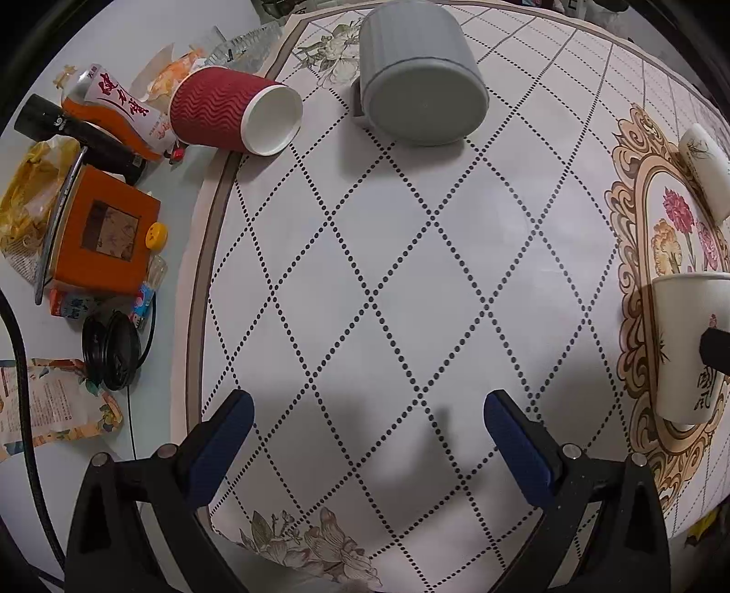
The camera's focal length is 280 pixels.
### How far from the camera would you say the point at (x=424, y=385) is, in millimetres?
about 150 millimetres

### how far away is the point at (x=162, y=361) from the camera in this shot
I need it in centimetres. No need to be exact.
about 21 centimetres

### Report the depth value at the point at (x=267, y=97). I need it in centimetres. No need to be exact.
about 15 centimetres

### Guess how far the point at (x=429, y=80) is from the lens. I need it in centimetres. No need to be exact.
about 11 centimetres

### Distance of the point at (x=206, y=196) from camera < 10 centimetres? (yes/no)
no

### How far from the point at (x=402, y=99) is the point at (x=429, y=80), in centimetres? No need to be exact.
about 2 centimetres

